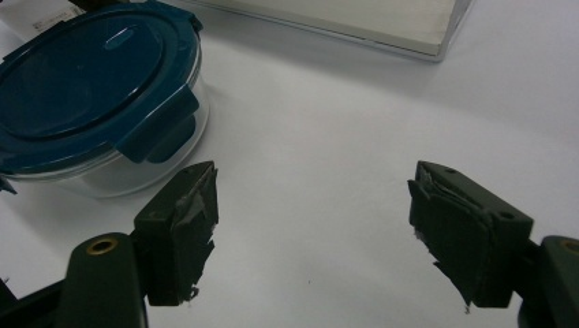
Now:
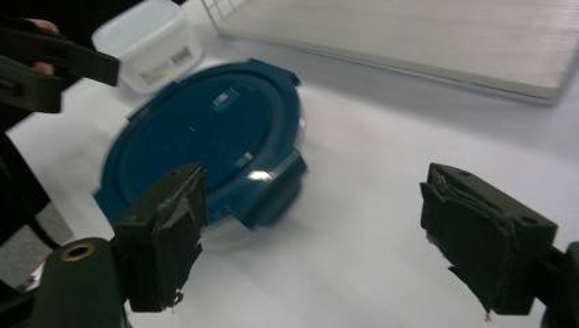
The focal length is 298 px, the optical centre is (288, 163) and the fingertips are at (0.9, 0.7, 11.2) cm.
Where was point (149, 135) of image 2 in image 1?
[27, 74]
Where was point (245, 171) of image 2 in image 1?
[131, 105]
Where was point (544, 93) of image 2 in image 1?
[431, 50]
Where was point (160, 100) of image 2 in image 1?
[43, 39]
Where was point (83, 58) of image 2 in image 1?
out of view
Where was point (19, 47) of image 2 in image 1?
out of view
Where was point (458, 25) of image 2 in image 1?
out of view
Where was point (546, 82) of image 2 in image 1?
[434, 40]
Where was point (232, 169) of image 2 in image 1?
[118, 104]
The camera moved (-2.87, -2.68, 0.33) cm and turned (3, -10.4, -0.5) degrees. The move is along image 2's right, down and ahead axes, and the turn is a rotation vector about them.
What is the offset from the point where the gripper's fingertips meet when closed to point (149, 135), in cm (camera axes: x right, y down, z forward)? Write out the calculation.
Same point in image 1: (27, 74)
Lens distortion: small
Without the rotation = (27, 74) rotated by (-3, 10.4, 0.5) degrees = (113, 99)
Parallax in x = 113 - 149 = -36 px
Pixels from centre = 113 - 288 = -175 px
Depth = (focal length · move right - pixels from centre · move ahead) / parallax = (298 · (-2.87) - (-175) · 0.33) / (-36) = (-855.26 - (-57.75)) / (-36) = -797.51 / (-36) = 22.2 cm
Right of the camera = (x - centre x) · depth / focal length = (149 - 288) · 22.2 / 298 = -10.4 cm
Down from the camera = (y - centre y) · depth / focal length = (135 - 163) · 22.2 / 298 = -2.1 cm
From the fingertips = (right, down, depth) - fingertips = (-10.4, -2.1, 22.2) - (0.9, 0.7, 11.2) = (-11.3, -2.8, 11.0) cm
Would the fingertips close on that exact spot? no
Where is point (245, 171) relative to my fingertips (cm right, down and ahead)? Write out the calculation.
Same point in image 1: (131, 105)
Lens distortion: small
Without the rotation = (131, 105) rotated by (-3, 10.4, 0.5) degrees = (196, 124)
Parallax in x = 196 - 245 = -49 px
Pixels from centre = 196 - 288 = -92 px
Depth = (focal length · move right - pixels from centre · move ahead) / parallax = (298 · (-2.87) - (-92) · 0.33) / (-49) = (-855.26 - (-30.36)) / (-49) = -824.9 / (-49) = 16.8 cm
Right of the camera = (x - centre x) · depth / focal length = (245 - 288) · 16.8 / 298 = -2.4 cm
Down from the camera = (y - centre y) · depth / focal length = (171 - 163) · 16.8 / 298 = 0.5 cm
From the fingertips = (right, down, depth) - fingertips = (-2.4, 0.5, 16.8) - (0.9, 0.7, 11.2) = (-3.3, -0.2, 5.6) cm
Would the fingertips close on that exact spot? no
